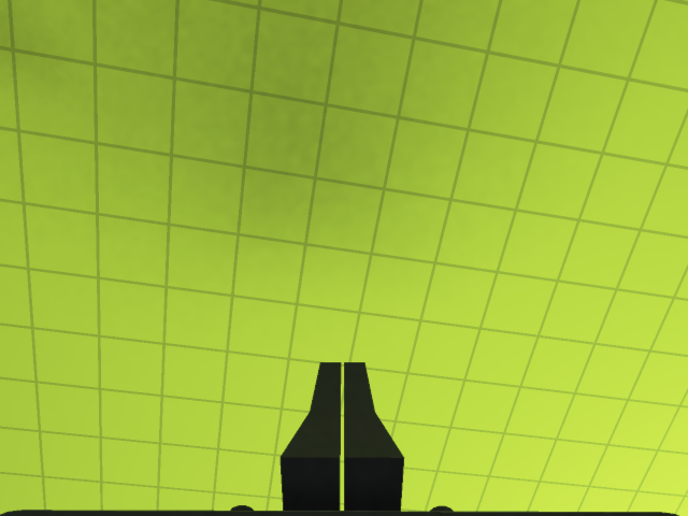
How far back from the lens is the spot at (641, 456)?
246 mm.
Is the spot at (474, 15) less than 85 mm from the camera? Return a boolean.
False
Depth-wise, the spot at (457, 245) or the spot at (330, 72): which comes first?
The spot at (330, 72).
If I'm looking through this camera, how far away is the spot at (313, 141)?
182 mm.
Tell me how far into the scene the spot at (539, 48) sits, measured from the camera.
174 mm.
